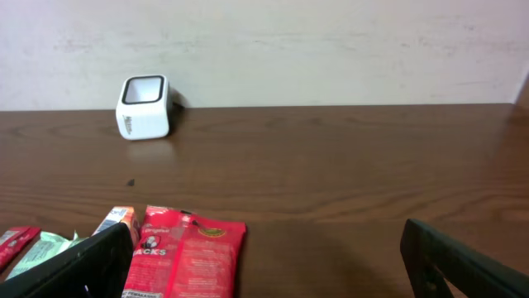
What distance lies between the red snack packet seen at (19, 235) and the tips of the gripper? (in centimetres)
34.5 centimetres
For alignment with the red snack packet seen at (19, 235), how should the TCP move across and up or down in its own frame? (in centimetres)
left: 27.3 centimetres, down: 14.2 centimetres
